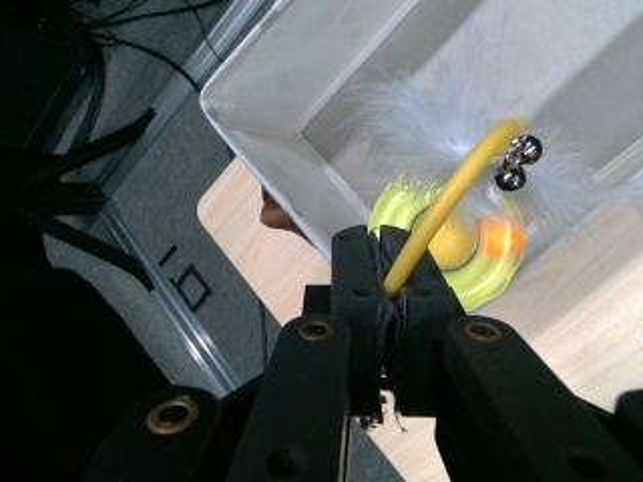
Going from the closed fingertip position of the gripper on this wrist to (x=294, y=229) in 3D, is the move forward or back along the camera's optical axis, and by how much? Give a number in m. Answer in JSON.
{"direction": "forward", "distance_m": 0.264}

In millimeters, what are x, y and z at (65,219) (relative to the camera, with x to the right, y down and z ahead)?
(-873, -72, 1508)

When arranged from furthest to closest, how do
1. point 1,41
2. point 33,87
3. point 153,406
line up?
point 33,87 → point 1,41 → point 153,406

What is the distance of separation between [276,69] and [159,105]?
1.136 metres

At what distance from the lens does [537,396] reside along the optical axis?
0.186ft

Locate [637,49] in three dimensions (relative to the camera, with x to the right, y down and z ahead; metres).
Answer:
(0.298, -0.181, 0.397)

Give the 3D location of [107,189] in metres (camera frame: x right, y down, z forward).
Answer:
(-0.740, -0.178, 1.529)

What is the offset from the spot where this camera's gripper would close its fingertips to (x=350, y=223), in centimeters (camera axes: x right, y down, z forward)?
(1.6, -2.5, 33.0)

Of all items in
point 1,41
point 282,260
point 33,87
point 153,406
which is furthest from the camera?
point 33,87

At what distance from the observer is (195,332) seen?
1.431 meters

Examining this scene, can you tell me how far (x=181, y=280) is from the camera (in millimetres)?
1435

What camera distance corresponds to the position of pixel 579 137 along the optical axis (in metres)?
0.422

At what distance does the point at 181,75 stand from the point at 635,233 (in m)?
1.310

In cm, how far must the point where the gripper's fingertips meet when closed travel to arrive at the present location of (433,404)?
3.9

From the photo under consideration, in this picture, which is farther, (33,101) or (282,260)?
(33,101)

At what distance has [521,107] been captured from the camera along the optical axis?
1.447 ft

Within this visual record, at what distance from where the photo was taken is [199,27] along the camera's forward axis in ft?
4.391

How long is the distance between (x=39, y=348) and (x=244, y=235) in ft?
2.886

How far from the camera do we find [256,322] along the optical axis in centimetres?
133.7

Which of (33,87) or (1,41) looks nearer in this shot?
(1,41)

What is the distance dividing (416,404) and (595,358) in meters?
0.450

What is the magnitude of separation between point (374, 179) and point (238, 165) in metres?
0.192

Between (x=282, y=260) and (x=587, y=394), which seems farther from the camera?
(x=282, y=260)

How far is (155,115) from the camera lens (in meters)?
1.423

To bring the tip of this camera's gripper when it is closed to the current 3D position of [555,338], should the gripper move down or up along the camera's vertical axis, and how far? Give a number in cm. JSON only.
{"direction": "down", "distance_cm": 9.6}

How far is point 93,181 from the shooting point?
5.006 feet

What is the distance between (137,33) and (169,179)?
0.492 metres
